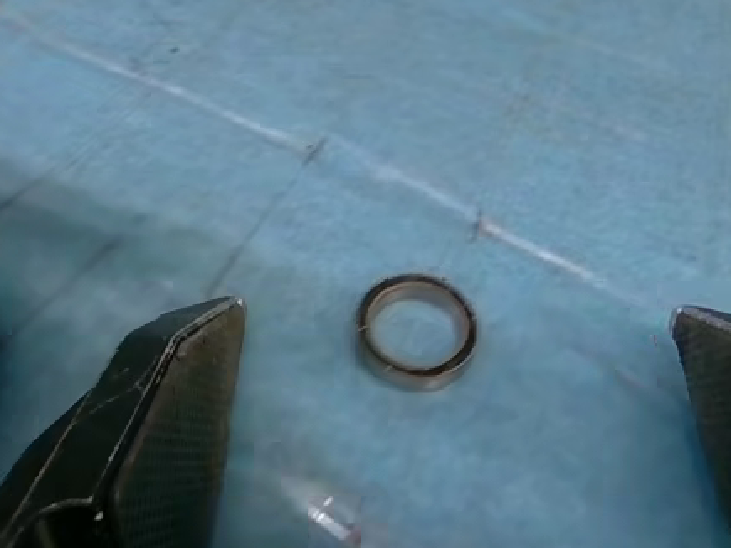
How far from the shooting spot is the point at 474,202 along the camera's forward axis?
0.415 feet

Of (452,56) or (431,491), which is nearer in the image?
(431,491)

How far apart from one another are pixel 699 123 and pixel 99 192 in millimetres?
127

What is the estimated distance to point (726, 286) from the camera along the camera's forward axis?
0.12 m

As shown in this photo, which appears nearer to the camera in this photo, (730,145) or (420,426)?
(420,426)

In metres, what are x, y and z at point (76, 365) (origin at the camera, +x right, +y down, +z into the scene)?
(-0.042, 0.014, 0.099)

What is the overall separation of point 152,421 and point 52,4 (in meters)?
0.13

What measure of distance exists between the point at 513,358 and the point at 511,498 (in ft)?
0.07

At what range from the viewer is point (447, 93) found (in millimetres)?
146

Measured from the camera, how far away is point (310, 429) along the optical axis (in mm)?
95

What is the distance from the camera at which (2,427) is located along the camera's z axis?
0.09m

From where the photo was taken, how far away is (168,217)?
118 millimetres

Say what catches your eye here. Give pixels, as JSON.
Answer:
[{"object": "small metal ring", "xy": [419, 328]}]

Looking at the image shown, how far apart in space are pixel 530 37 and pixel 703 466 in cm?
10.9

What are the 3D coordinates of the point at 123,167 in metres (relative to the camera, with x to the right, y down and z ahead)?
(-0.045, -0.020, 0.126)

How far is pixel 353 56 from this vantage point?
0.15 meters

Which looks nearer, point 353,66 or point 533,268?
point 533,268

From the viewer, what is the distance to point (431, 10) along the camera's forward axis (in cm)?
16.6
